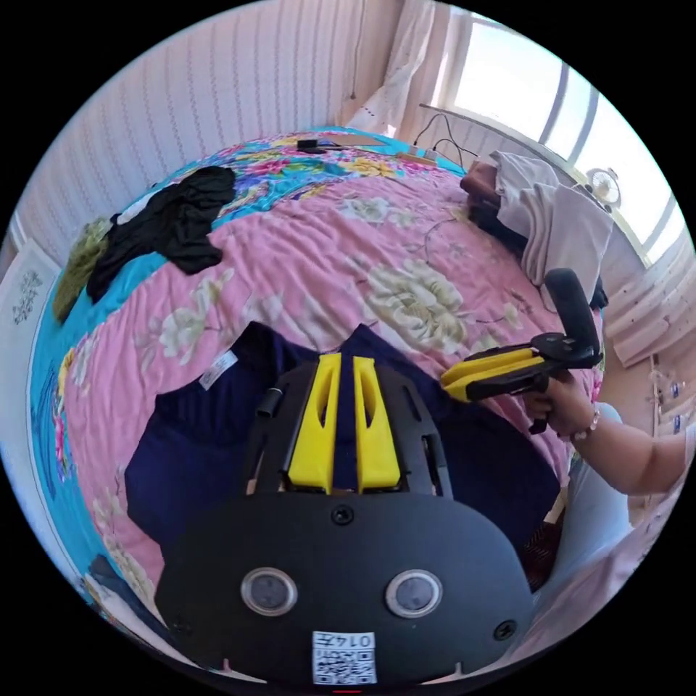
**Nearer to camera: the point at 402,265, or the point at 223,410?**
point at 223,410

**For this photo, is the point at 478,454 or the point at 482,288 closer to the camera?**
point at 478,454

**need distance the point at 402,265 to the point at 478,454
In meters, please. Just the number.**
0.347

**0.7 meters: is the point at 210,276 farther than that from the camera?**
No

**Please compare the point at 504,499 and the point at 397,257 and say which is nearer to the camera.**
point at 504,499

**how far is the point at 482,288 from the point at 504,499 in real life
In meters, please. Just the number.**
0.388

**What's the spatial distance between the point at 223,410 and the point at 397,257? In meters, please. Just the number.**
0.394

